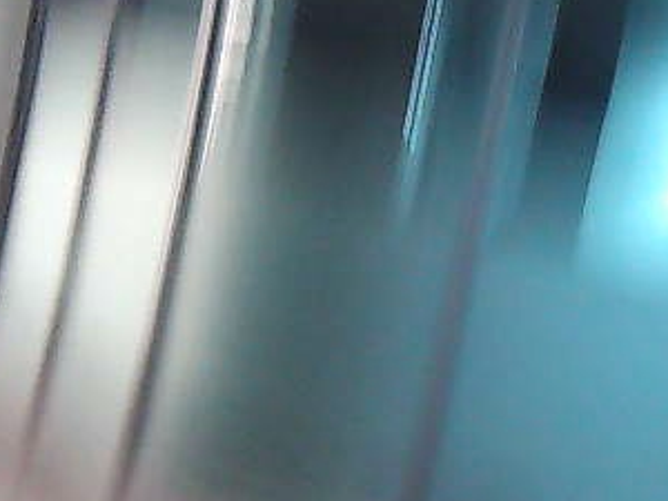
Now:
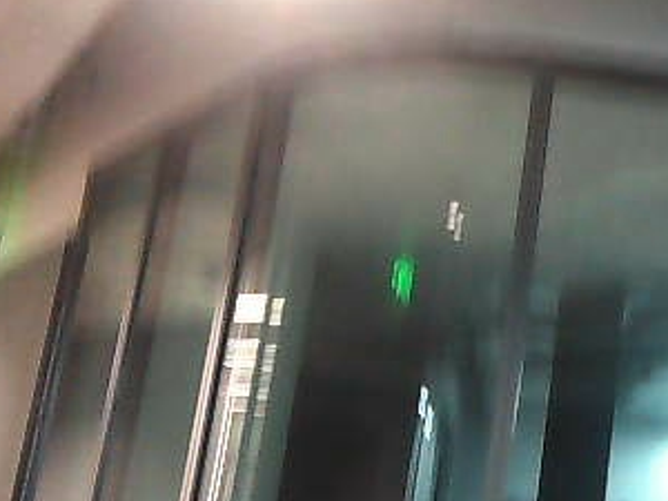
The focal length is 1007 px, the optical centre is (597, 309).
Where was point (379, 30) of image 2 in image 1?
out of view
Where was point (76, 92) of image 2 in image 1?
out of view
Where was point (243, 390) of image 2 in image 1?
out of view
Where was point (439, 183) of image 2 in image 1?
out of view
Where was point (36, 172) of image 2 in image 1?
out of view
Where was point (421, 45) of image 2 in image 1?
out of view
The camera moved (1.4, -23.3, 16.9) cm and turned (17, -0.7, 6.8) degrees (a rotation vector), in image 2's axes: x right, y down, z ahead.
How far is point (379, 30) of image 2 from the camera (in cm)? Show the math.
Match in image 1: out of view, so can't triangulate
Depth ≈ 245.8 cm
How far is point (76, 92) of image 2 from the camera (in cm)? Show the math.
Match in image 1: out of view, so can't triangulate
Depth ≈ 313.3 cm
